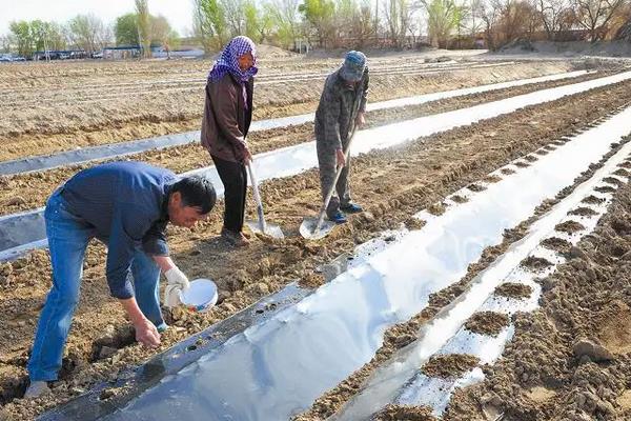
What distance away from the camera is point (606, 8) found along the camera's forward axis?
1468 inches

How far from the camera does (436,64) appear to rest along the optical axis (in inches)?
1013

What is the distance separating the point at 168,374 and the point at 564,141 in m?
6.88

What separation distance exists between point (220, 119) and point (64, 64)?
32.6 metres

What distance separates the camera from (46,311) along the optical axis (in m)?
2.63

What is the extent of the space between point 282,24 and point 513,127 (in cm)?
5435

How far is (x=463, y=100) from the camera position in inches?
528

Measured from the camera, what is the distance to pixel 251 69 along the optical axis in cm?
411

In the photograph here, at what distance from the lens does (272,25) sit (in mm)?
60250

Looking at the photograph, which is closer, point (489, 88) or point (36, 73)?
point (489, 88)

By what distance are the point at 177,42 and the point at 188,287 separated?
247 ft

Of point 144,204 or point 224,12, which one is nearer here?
point 144,204

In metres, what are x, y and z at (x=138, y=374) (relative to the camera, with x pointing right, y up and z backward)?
(-0.86, -0.80, -2.73)

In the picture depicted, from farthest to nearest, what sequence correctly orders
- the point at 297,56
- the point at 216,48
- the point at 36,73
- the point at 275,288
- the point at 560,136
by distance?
the point at 216,48 → the point at 297,56 → the point at 36,73 → the point at 560,136 → the point at 275,288

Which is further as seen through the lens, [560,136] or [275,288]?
[560,136]

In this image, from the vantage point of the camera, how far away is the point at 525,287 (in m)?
3.61

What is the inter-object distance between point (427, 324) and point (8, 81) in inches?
737

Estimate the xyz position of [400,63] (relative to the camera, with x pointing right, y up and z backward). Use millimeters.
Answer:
(4301, 7453, -28469)

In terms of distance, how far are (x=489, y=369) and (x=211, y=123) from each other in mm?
2631

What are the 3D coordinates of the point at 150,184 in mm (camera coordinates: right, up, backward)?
(-685, 107, -2334)

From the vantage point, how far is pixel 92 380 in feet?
8.82

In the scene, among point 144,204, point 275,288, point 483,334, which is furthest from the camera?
point 275,288

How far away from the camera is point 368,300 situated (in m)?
3.59
